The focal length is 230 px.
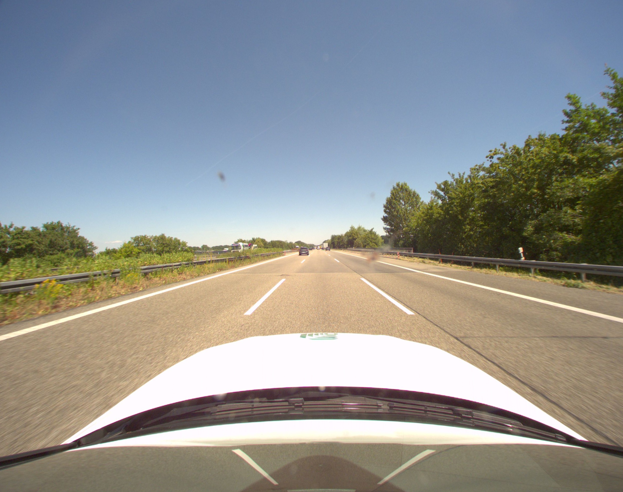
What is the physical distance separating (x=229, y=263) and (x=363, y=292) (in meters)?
14.0

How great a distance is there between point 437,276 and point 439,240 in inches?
536

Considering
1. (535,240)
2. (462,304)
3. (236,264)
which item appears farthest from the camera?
(236,264)

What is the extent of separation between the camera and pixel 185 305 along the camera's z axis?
6337 mm

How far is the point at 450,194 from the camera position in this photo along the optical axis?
19.2m

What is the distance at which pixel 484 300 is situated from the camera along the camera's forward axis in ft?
21.0

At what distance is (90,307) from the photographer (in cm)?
625

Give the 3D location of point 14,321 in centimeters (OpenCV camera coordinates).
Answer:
(-666, 169, 515)

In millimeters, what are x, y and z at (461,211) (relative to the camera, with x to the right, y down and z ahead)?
(12266, -2751, 19697)

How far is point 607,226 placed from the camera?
9.60m

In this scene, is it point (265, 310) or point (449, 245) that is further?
point (449, 245)

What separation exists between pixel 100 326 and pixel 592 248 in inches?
670

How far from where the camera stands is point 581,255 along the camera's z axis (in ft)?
33.8

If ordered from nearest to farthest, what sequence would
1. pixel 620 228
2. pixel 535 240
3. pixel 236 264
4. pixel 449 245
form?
1. pixel 620 228
2. pixel 535 240
3. pixel 236 264
4. pixel 449 245

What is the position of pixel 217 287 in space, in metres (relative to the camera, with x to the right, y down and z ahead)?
(-3.88, 1.67, 9.17)

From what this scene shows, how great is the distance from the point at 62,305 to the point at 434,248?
26.8 meters

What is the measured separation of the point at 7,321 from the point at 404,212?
3513cm

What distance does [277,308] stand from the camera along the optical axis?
5940 mm

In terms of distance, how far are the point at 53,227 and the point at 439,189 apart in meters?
47.1

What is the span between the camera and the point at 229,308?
5.90 m

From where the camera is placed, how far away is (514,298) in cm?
652

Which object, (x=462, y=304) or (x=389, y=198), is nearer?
(x=462, y=304)

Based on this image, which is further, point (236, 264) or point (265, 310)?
point (236, 264)
